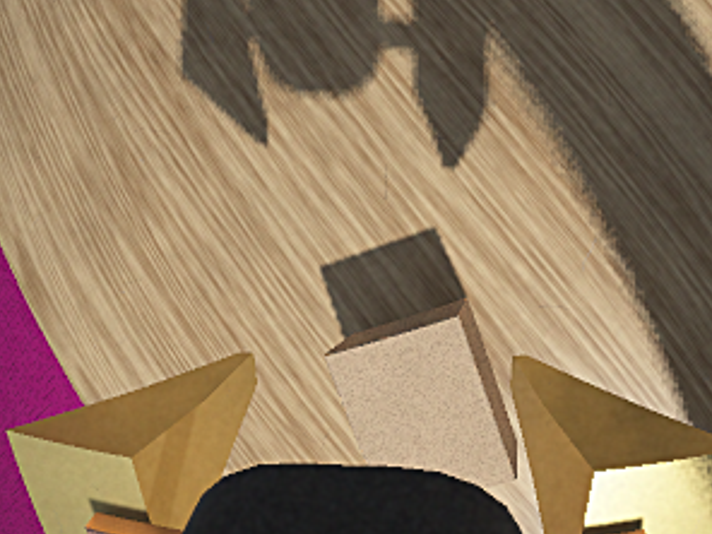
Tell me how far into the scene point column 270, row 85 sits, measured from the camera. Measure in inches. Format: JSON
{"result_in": 11.0}
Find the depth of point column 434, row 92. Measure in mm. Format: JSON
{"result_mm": 255}
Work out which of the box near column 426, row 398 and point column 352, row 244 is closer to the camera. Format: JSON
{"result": "box near column 426, row 398"}
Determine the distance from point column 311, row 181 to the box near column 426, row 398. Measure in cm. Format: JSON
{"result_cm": 12.3}
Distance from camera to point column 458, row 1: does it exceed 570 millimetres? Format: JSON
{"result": false}
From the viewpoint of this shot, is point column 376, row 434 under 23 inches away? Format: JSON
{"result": true}
